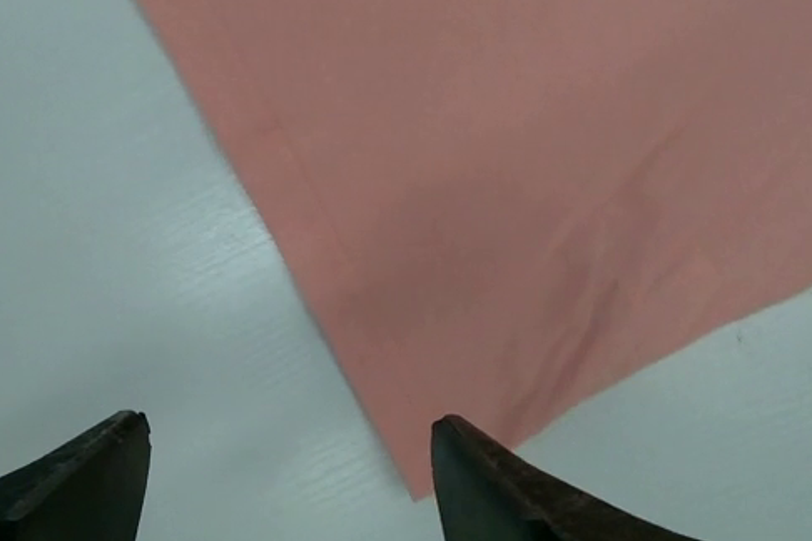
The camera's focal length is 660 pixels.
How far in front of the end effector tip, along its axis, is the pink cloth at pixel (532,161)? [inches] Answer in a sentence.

Counting only the direction the gripper points, the pink cloth at pixel (532,161) is ahead of the jaw tips by 5.4 in.

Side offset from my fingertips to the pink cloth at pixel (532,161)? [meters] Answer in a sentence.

Taken left-right from the claw, the pink cloth at pixel (532,161) is located 0.092 m to the right.

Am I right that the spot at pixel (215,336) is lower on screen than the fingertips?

No.

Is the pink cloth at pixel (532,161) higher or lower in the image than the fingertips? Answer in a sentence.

In the image, the pink cloth at pixel (532,161) appears higher than the fingertips.

